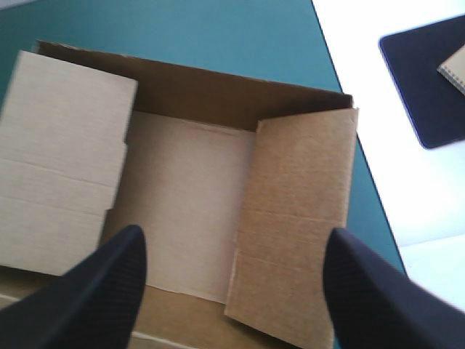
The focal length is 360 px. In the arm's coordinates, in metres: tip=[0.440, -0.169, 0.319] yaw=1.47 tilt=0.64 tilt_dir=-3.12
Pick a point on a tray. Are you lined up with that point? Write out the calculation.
Tray: at (424, 86)
Where the gripper would land if lowered vertically: (254, 256)
Gap right in the image ~ 0.206 m
Gap up in the image ~ 0.205 m
Image right, in the arm's axes = (cos(yaw), sin(yaw)) = (cos(1.47), sin(1.47)) = (0.101, 0.995)
Image up, in the arm's axes = (-sin(yaw), cos(yaw)) = (-0.995, 0.101)
Move = gap right * image right + gap up * image up = 0.206 * (0.101, 0.995) + 0.205 * (-0.995, 0.101) = (-0.183, 0.226) m
New position = tip + move = (0.440, -0.169) + (-0.183, 0.226) = (0.257, 0.057) m
Distance to move = sqrt((-0.183)**2 + 0.226**2) = 0.291 m
Lined up (within 0.02 m)? 0.291 >= 0.02, so no
